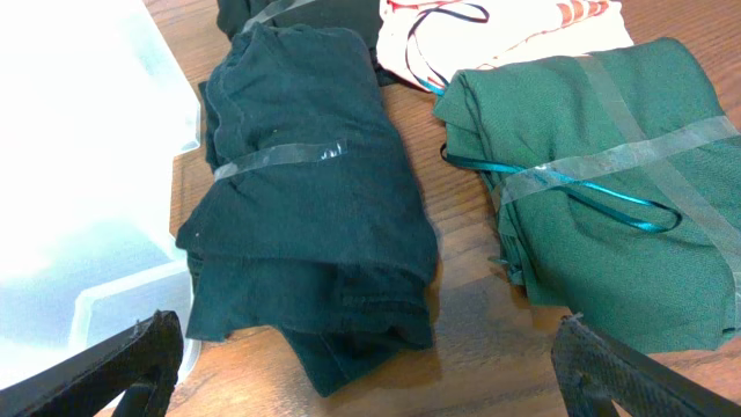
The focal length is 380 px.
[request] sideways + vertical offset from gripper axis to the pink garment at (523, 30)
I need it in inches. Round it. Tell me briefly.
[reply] Move 4 in right and 3 in up.
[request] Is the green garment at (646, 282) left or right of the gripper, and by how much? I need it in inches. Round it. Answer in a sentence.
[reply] In the left-right direction, the green garment at (646, 282) is displaced from the claw by 4 in right.
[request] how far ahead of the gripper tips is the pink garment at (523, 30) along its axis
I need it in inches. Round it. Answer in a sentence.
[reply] In the pointing direction, the distance still to close between the jaws and the pink garment at (523, 30) is 8 in.
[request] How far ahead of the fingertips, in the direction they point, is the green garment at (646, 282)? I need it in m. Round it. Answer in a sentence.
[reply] Along the tool axis, the green garment at (646, 282) sits beyond the tool tip by 0.05 m.
